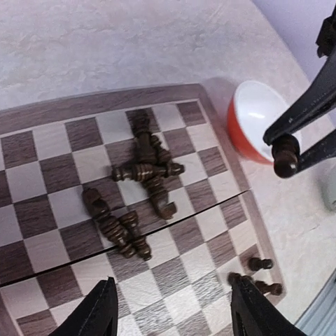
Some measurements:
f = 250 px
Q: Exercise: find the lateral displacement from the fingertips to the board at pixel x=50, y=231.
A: Left 9.6 centimetres
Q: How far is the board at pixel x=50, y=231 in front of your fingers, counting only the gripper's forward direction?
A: Around 7.5 centimetres
